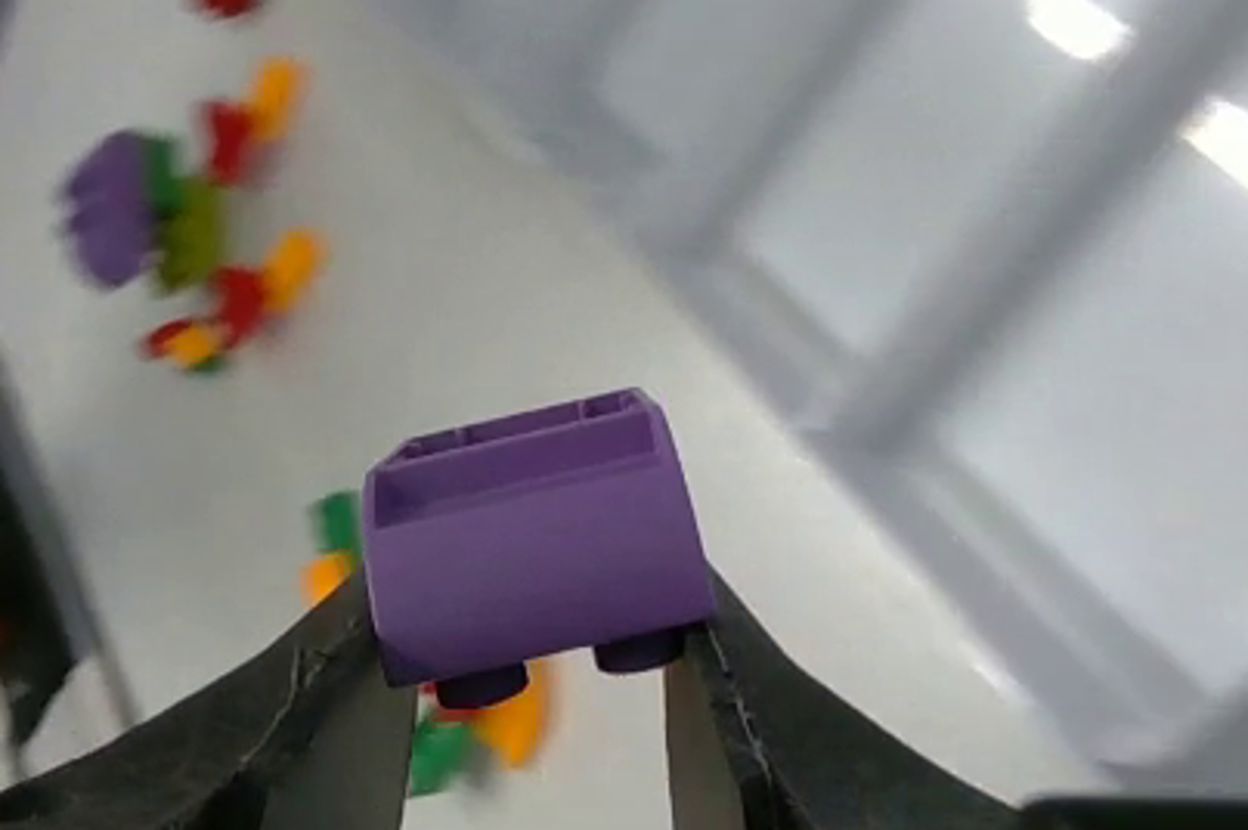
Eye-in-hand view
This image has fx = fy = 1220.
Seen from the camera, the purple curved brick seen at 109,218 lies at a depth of 20.2 in.
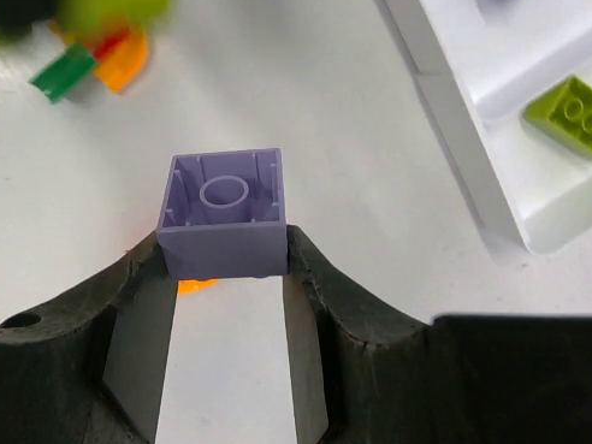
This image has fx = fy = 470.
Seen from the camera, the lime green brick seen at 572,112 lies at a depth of 11.7 in.
